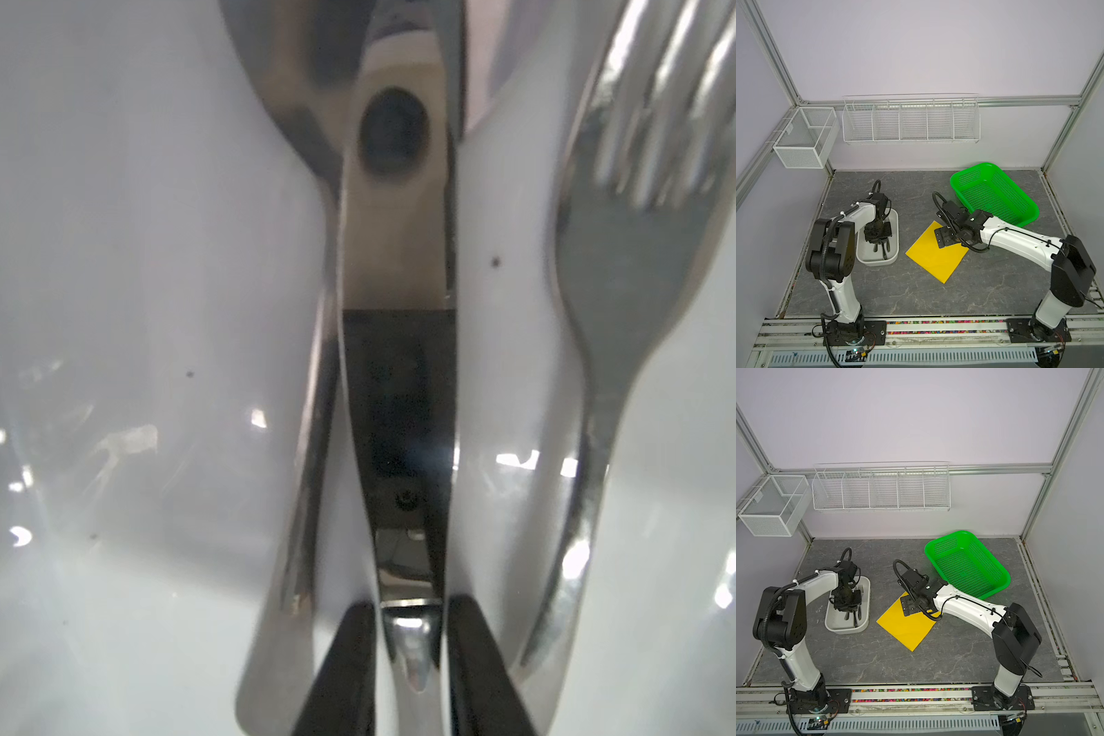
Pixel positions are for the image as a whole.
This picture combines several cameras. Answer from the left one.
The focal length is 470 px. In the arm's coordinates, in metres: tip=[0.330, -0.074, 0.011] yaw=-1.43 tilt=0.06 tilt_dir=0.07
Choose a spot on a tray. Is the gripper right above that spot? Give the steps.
Tray: at (19, 244)
Spot straight below the gripper: (398, 632)
Offset right in the image ≈ -0.051 m
Offset up in the image ≈ 0.072 m
Image right, in the arm's axes = (cos(yaw), sin(yaw)) = (cos(-1.43), sin(-1.43)) = (0.140, -0.990)
Image up, in the arm's axes = (-sin(yaw), cos(yaw)) = (0.990, 0.140)
Move = offset right * image right + offset up * image up = -0.051 * (0.140, -0.990) + 0.072 * (0.990, 0.140) = (0.064, 0.061) m
New position = tip + move = (0.330, -0.074) + (0.064, 0.061) = (0.394, -0.013) m
Length of the move = sqrt(0.064^2 + 0.061^2) = 0.088 m
Lined up (within 0.02 m)? 0.088 >= 0.02, so no
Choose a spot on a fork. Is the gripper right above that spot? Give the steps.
Fork: at (643, 281)
Spot straight below the gripper: (398, 632)
Offset right in the image ≈ 0.036 m
Offset up in the image ≈ 0.068 m
Image right, in the arm's axes = (cos(yaw), sin(yaw)) = (cos(-1.43), sin(-1.43)) = (0.140, -0.990)
Image up, in the arm's axes = (-sin(yaw), cos(yaw)) = (0.990, 0.140)
Move = offset right * image right + offset up * image up = 0.036 * (0.140, -0.990) + 0.068 * (0.990, 0.140) = (0.072, -0.026) m
New position = tip + move = (0.330, -0.074) + (0.072, -0.026) = (0.402, -0.100) m
Length of the move = sqrt(0.072^2 + (-0.026)^2) = 0.077 m
Lined up (within 0.02 m)? 0.077 >= 0.02, so no
